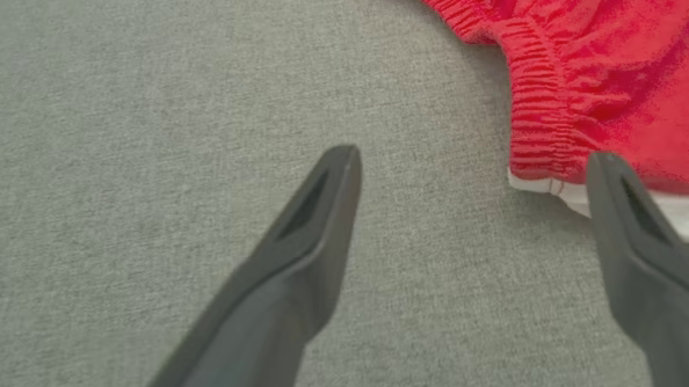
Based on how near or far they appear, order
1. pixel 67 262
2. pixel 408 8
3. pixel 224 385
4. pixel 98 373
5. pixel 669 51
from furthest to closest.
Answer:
pixel 408 8
pixel 67 262
pixel 98 373
pixel 669 51
pixel 224 385

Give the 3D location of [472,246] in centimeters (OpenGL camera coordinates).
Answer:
(4.3, -1.8, -18.8)

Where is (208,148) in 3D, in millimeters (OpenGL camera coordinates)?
(-52, 18, -235)

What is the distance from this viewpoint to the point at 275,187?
0.22 m

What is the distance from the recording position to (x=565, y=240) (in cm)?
18.2

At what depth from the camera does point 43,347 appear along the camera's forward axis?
199 millimetres

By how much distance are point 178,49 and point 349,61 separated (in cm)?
8.6

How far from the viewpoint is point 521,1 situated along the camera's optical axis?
225 millimetres

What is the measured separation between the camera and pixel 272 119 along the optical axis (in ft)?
0.78

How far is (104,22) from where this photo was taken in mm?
310

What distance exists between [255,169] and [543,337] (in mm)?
120

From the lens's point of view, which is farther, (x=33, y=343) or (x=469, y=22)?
(x=469, y=22)

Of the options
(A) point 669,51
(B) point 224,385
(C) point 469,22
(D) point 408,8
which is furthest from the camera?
(D) point 408,8

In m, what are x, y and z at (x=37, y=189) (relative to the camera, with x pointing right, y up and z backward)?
(-0.116, 0.002, -0.241)

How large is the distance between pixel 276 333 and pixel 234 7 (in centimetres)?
25.1

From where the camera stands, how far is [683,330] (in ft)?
0.22

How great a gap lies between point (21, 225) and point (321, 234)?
7.23 inches

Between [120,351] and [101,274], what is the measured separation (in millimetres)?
30

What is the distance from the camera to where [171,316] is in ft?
0.64

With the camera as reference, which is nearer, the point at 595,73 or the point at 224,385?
the point at 224,385

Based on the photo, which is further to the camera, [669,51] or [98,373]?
[98,373]

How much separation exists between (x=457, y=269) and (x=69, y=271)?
0.13 meters

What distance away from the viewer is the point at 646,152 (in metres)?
0.16
